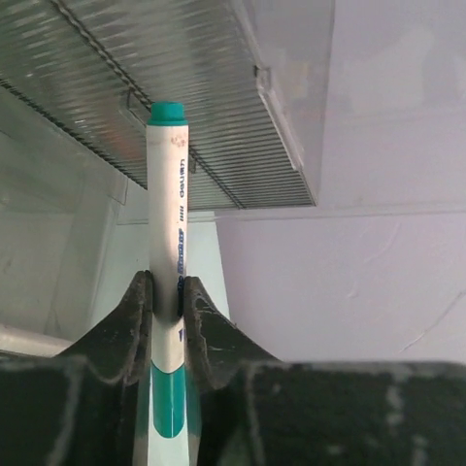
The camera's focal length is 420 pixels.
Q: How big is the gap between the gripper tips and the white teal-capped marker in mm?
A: Around 35 mm, I'd say.
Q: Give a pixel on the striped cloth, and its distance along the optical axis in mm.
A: I can't spot any striped cloth.
